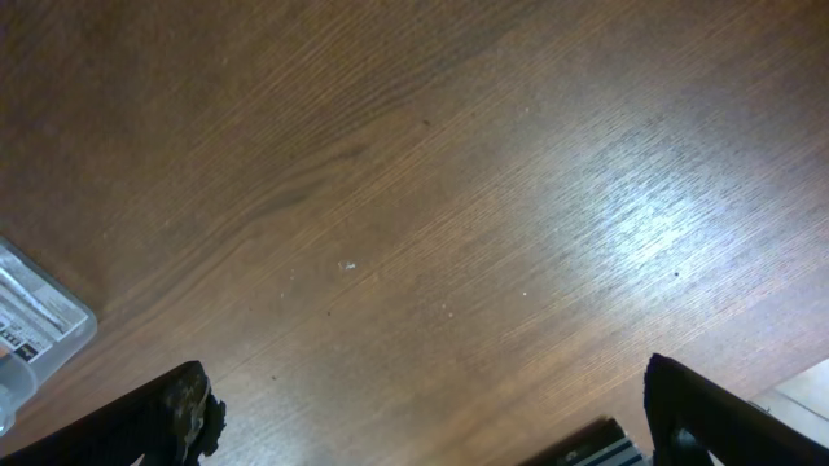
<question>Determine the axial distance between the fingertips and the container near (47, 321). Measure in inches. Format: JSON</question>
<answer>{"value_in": 6.2}</answer>
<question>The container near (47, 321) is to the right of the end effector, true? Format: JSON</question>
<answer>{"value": false}</answer>
